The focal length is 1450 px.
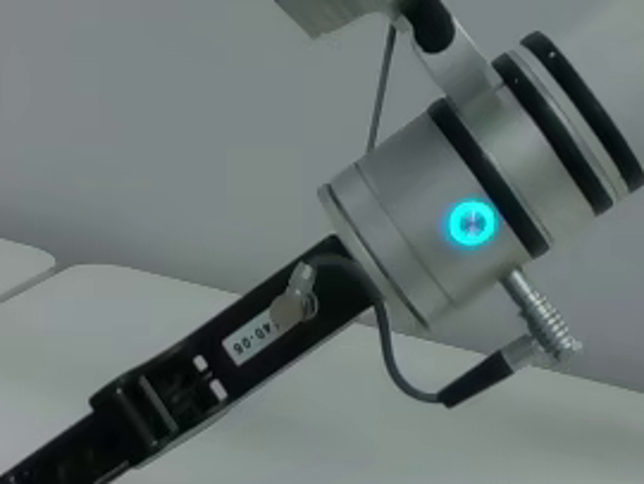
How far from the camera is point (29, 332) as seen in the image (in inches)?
28.74

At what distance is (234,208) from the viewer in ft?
2.826

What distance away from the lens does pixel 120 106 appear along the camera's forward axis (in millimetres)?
863

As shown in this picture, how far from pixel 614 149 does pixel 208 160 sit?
17.54 inches

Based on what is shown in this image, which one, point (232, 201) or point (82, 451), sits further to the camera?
point (232, 201)

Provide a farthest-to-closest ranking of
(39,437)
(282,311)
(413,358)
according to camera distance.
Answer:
(413,358) > (39,437) > (282,311)

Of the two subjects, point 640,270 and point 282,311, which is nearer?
point 282,311

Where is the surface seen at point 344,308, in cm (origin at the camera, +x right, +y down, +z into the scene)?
(0.7, 2.1, 45.5)

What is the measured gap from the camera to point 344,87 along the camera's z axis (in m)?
0.833

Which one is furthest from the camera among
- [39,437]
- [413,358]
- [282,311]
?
[413,358]

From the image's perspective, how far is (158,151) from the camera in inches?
34.00

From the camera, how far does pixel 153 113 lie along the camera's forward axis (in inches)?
33.84

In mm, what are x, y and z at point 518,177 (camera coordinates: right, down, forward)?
(58, -19, 439)

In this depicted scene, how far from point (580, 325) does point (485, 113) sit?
408 millimetres

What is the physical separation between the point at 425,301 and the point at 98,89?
1.512 ft

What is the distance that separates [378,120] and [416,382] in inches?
6.39

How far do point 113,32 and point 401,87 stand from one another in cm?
17.4

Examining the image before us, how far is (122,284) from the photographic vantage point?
830 millimetres

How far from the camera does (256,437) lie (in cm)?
65.2

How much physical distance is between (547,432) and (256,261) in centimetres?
22.2

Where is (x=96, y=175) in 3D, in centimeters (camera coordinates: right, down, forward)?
(-13.7, -4.1, 87.5)

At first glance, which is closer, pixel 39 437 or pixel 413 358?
pixel 39 437

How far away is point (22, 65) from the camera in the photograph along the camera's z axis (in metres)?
0.870
